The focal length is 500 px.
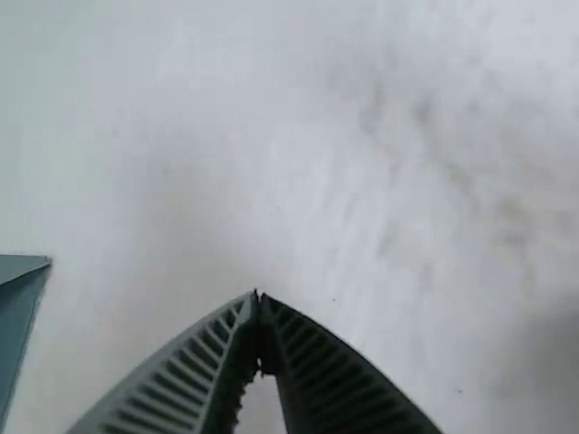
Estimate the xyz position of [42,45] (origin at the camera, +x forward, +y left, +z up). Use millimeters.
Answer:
(217, 109, 75)

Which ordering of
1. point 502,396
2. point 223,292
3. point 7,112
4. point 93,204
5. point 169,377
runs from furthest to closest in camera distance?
point 7,112 → point 93,204 → point 223,292 → point 502,396 → point 169,377

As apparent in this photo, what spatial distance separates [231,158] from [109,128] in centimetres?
5.5

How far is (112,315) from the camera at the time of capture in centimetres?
17.2

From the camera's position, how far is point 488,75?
16.5 cm

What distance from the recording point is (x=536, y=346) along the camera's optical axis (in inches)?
5.50

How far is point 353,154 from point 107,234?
93mm

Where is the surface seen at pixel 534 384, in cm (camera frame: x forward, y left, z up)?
(13.7, -6.6, -4.5)

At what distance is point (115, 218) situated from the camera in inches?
7.22

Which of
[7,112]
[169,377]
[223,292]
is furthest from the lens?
[7,112]

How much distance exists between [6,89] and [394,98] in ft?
0.544

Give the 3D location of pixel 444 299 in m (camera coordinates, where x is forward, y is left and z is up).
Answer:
(0.149, -0.045, -0.024)

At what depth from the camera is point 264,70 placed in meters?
0.186

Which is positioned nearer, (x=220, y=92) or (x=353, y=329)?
(x=353, y=329)

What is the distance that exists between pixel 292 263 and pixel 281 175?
31mm

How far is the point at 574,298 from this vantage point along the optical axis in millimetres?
141

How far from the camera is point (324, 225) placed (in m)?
0.164

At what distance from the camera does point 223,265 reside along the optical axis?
16.8 centimetres

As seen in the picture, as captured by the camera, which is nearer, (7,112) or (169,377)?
(169,377)

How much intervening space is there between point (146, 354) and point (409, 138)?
0.367 ft

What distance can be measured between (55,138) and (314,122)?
10.7 centimetres

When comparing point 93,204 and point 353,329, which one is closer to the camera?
point 353,329

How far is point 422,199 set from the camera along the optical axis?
159 millimetres
